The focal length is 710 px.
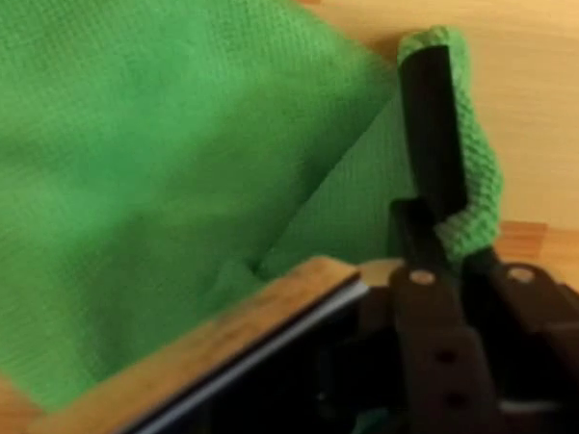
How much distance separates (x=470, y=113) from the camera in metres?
0.173

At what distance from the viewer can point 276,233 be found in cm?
21.0

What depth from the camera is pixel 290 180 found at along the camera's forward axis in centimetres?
20.5

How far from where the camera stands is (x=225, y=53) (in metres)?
0.193

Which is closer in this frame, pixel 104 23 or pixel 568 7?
pixel 104 23

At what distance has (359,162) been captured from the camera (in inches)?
7.61

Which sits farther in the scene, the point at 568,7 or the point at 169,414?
the point at 568,7

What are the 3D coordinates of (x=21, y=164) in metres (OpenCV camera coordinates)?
(-0.073, -0.015, 0.195)

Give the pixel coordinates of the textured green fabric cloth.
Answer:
(40, 84)

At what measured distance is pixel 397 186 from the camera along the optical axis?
0.620 feet

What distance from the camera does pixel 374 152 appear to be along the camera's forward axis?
192mm

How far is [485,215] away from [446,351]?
6.2cm

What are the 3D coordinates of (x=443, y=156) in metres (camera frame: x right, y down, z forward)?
(0.036, -0.014, 0.162)

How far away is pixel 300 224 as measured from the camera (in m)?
0.202

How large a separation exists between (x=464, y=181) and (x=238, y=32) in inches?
2.94

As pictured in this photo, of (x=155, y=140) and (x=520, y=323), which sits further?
(x=155, y=140)

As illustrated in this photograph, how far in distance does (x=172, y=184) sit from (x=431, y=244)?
88mm
